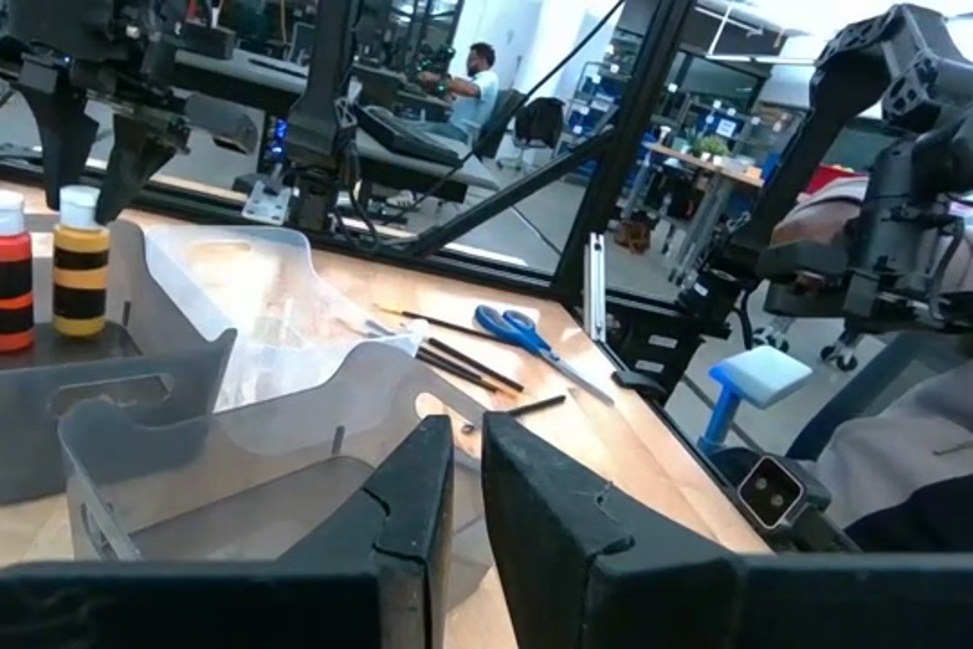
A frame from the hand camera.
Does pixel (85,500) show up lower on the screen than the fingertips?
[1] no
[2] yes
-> [2]
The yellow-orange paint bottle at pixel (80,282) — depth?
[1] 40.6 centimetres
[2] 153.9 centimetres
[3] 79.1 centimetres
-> [1]
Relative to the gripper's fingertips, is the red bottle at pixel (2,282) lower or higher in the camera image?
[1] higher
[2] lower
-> [1]
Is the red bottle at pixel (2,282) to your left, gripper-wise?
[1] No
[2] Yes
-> [2]
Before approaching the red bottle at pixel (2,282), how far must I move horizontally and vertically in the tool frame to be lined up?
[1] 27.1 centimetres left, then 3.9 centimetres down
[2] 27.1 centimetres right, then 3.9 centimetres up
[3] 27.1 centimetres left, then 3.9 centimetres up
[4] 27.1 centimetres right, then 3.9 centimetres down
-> [1]
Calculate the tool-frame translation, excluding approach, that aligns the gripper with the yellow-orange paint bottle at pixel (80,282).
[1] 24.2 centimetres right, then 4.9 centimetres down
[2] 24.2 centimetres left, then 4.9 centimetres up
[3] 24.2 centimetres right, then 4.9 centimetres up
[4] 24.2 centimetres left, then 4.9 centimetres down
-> [4]
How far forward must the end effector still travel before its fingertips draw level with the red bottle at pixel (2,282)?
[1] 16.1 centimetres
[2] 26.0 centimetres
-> [2]
